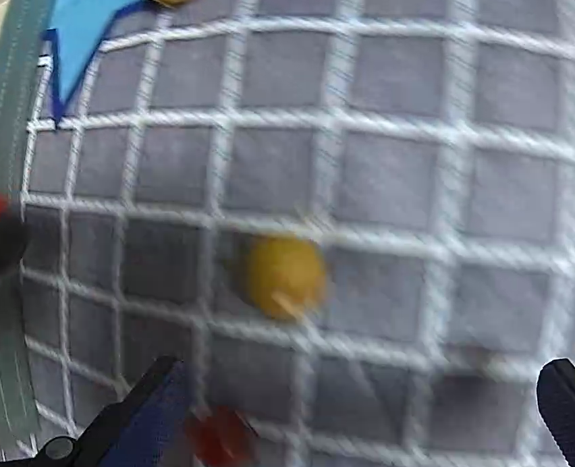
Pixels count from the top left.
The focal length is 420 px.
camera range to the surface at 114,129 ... 0.165 m
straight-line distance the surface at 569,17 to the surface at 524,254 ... 0.088 m
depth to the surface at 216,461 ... 0.131 m
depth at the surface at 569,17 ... 0.106 m
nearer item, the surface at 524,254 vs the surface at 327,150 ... the surface at 524,254
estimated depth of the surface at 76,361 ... 0.174 m
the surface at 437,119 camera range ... 0.123 m
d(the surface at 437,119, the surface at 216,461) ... 0.140 m
